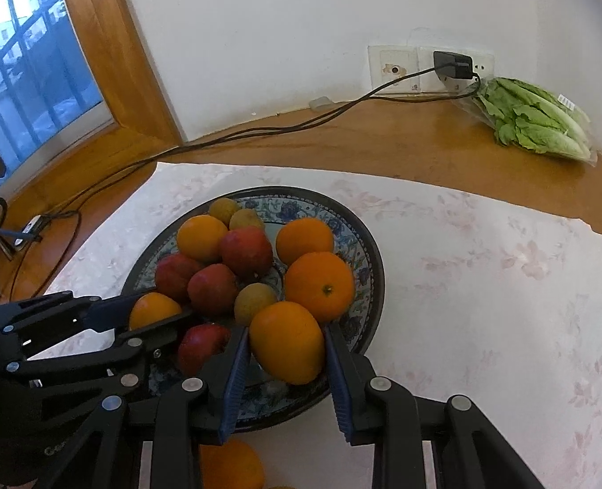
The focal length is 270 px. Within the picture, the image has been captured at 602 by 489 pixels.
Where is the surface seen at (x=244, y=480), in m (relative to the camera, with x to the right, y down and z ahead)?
(-0.022, 0.095, 0.078)

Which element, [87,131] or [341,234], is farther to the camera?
[87,131]

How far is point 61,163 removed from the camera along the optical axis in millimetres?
369

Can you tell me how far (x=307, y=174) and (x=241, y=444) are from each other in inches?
9.15

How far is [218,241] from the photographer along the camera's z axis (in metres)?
0.17

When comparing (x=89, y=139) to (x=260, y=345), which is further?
(x=89, y=139)

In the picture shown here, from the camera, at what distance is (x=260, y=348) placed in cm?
10.4

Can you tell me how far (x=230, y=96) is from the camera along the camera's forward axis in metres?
0.39

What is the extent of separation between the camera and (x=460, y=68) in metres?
0.30

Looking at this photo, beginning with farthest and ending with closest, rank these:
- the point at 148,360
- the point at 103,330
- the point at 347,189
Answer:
the point at 347,189 → the point at 103,330 → the point at 148,360

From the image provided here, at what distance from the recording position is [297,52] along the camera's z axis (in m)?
0.35

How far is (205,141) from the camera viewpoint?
0.40 meters

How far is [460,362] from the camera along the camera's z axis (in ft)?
0.38

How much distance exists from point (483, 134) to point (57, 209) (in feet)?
2.50

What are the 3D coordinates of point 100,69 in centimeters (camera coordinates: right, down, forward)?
(-30.9, -28.7, 27.9)

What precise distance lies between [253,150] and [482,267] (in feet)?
0.96

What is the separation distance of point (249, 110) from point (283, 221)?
298mm

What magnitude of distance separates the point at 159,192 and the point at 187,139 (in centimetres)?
17.1

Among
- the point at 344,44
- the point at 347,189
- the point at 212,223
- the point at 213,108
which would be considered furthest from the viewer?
the point at 213,108

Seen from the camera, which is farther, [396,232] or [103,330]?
[396,232]

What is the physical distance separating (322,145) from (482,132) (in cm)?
22.5

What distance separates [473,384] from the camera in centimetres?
10.7

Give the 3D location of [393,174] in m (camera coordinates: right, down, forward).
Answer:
(0.089, -0.068, 0.248)
